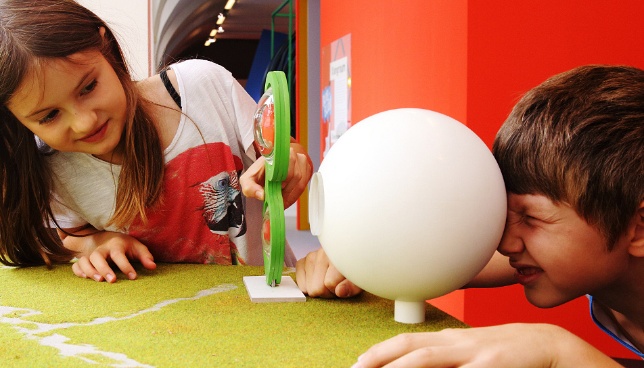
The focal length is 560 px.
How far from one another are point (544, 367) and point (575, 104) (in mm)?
381

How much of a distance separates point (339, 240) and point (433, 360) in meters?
0.17

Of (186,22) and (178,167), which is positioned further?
(186,22)

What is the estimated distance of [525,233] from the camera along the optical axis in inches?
30.0

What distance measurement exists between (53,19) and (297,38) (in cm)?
417

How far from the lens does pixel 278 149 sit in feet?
2.45

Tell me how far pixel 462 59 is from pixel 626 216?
1437mm

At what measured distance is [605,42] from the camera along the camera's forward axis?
2.03 m

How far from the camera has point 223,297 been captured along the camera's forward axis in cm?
80

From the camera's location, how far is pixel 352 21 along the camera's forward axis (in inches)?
136

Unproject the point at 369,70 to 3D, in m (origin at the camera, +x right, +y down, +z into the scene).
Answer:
(0.26, -0.64, 3.16)

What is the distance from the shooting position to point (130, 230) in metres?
1.14

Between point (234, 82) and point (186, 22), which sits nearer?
point (234, 82)

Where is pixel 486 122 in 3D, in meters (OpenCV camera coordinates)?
(0.59, -0.23, 2.07)

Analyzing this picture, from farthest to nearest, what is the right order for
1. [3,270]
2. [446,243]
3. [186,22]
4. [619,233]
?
[186,22] > [3,270] > [619,233] > [446,243]

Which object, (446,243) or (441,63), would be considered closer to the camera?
(446,243)

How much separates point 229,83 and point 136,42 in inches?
51.6

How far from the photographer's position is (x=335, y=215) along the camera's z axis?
641mm

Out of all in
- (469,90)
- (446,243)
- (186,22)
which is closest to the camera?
(446,243)

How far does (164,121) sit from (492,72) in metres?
1.30

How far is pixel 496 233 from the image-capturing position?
0.66 m

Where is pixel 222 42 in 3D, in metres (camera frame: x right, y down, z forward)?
(-2.76, -3.92, 15.28)

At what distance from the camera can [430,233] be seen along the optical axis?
615mm
